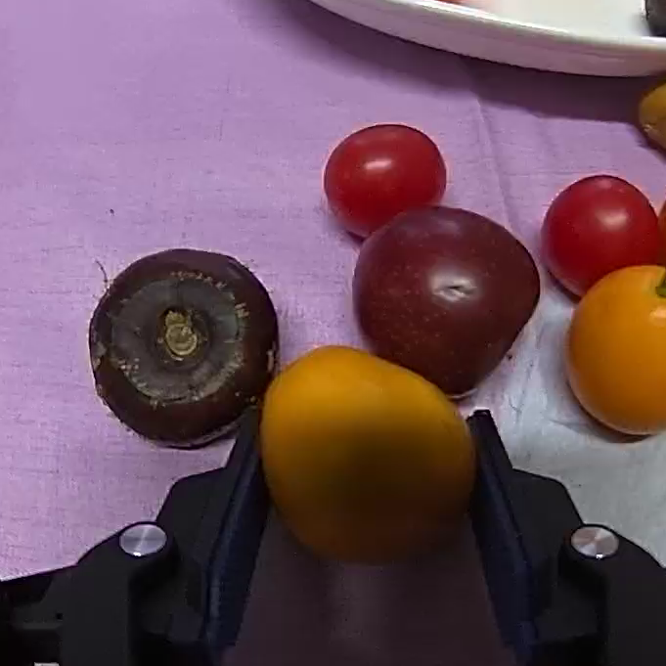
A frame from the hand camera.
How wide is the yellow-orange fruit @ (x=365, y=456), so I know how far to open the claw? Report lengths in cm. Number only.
3.7
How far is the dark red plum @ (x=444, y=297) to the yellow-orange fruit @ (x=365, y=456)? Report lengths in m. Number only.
0.034
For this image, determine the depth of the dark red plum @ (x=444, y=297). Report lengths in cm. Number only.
11.2
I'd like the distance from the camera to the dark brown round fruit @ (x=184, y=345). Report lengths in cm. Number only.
11.9
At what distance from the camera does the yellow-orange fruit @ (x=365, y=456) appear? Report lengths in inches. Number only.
3.7
